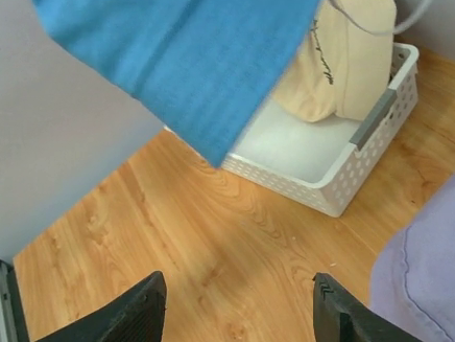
1. Give me the range from the camera to the blue hat near <190, 39>. Give it in centimetres. Answer in JSON.
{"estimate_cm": 20.2}
2. How far apart sideways are the gripper tips and the blue hat near <190, 39>, and in what direction in centimetres? Answer in JSON. Use signs: + is right.
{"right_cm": -2.5}
